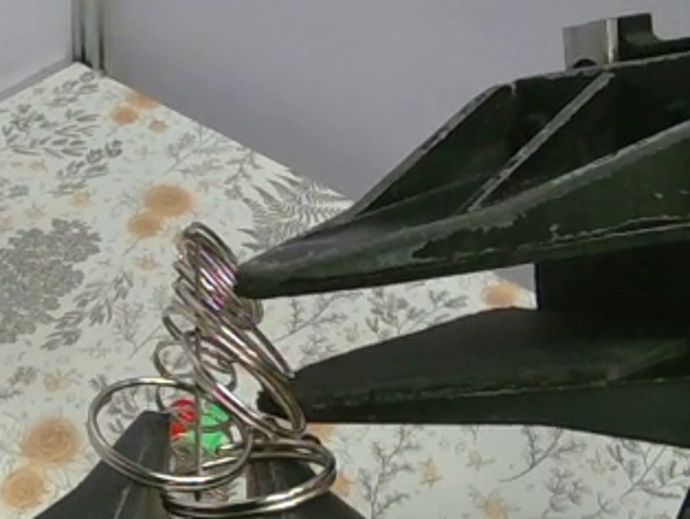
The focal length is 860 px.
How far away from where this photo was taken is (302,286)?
0.449 ft

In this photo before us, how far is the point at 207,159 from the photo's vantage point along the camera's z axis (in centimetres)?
82.5

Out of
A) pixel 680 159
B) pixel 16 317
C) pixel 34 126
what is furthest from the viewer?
pixel 34 126

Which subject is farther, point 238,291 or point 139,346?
point 139,346

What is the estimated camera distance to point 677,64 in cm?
16.2

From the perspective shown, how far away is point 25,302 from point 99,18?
0.412 metres

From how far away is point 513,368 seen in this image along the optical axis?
13.7cm

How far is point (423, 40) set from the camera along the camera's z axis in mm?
763

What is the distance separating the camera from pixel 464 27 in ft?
2.426

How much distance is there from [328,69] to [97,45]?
0.959 feet

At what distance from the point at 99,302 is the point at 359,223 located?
54.4cm

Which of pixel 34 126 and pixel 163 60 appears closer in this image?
pixel 34 126

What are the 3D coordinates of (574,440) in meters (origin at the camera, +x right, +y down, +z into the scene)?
(0.167, 0.134, 0.648)

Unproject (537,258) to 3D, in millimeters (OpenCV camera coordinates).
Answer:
(28, 0, 131)

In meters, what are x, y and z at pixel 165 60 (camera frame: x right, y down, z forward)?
(-0.193, -0.213, 0.917)

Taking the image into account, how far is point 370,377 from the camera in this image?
139 mm

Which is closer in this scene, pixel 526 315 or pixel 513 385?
pixel 513 385

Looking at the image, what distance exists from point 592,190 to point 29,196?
68.9 cm

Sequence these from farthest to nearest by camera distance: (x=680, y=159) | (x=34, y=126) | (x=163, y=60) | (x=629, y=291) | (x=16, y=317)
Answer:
(x=163, y=60), (x=34, y=126), (x=16, y=317), (x=629, y=291), (x=680, y=159)

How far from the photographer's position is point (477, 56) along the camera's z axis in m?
0.746

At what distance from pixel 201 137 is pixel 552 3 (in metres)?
0.345

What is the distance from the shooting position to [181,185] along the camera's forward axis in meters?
0.788

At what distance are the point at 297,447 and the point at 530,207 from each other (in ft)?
0.159
